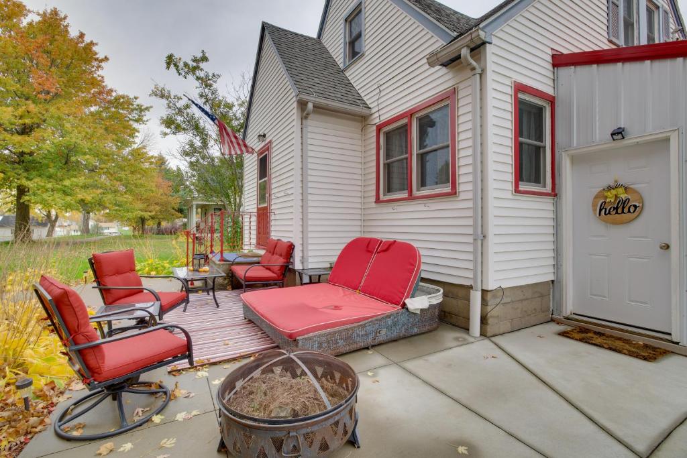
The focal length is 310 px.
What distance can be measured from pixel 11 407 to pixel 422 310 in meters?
3.87

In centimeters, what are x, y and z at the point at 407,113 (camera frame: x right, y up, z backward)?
(108, 194, -529)

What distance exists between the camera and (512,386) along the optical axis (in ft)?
9.03

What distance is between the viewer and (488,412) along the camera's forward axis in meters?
2.36

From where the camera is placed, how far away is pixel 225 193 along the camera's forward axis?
15.3 meters

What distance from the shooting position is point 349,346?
3420 mm

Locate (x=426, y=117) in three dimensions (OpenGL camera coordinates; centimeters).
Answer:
(133, 179, -506)

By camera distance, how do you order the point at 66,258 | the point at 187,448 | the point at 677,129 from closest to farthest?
1. the point at 187,448
2. the point at 677,129
3. the point at 66,258

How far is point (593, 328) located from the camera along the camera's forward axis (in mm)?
4137

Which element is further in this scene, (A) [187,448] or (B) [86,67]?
(B) [86,67]

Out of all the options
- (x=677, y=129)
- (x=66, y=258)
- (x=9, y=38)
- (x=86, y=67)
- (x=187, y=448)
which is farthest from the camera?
(x=86, y=67)

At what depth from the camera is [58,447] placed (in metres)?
1.99

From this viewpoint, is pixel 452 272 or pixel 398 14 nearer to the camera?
pixel 452 272

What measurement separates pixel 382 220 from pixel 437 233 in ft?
4.58

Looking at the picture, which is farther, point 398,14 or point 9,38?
point 9,38

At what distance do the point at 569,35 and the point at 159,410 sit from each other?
7.13m

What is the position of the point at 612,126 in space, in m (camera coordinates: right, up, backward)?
(3.45, 1.31, -4.03)

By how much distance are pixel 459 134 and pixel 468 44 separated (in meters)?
1.08

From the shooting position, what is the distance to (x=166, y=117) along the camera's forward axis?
546 inches

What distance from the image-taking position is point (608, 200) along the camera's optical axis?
13.5 feet

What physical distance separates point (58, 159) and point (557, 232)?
681 inches

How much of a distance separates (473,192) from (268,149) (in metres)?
5.17

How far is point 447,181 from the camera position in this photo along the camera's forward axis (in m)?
4.66
